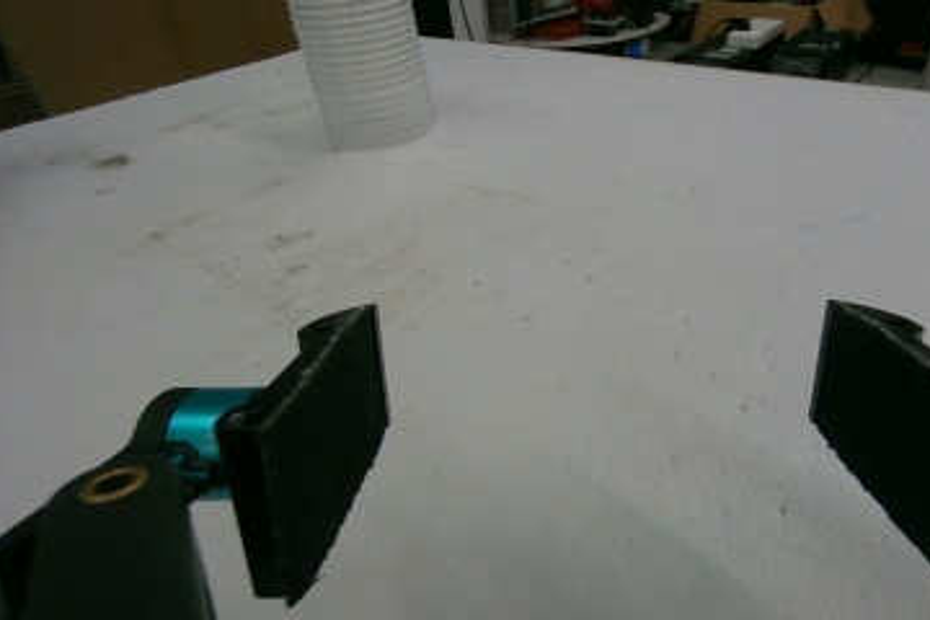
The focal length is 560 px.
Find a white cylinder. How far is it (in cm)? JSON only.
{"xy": [355, 32], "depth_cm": 30.8}
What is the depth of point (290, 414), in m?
0.071
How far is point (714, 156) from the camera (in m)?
0.300
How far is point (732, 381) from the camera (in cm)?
17.1
